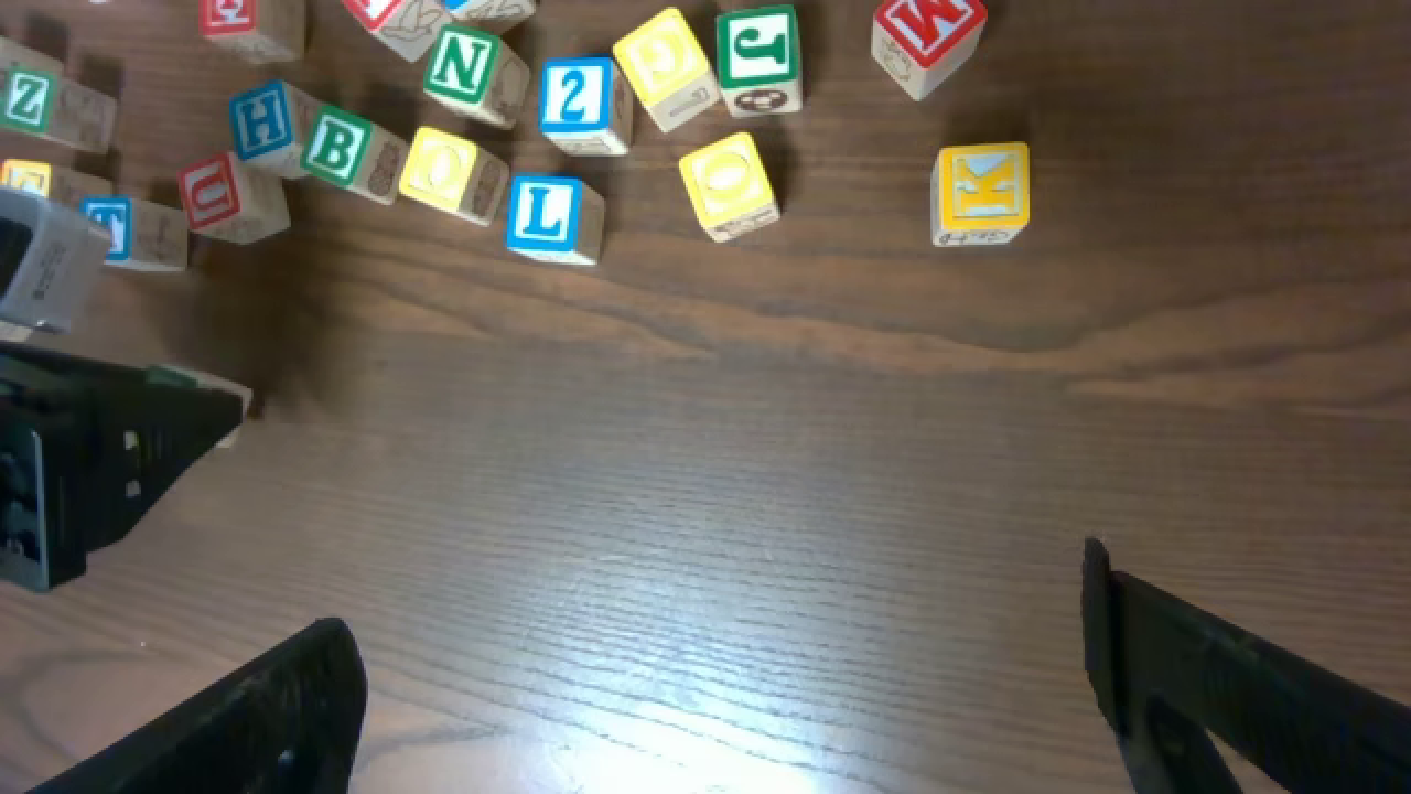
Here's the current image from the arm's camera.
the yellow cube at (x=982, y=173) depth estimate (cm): 25.2
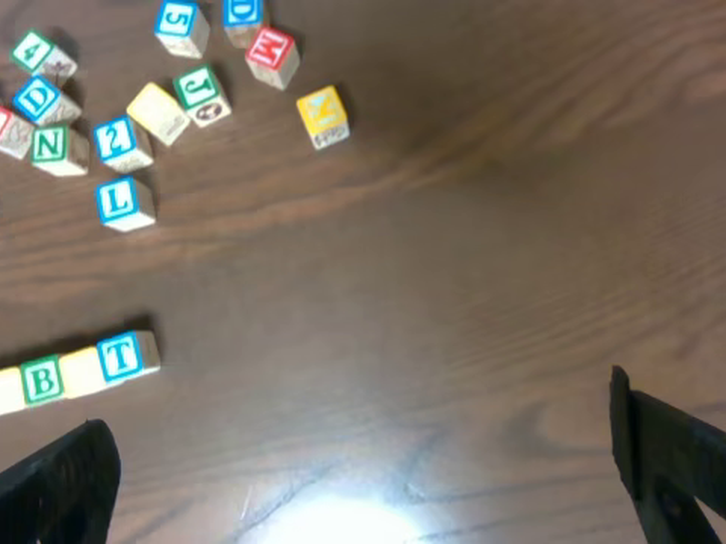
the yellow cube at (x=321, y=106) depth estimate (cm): 36.2
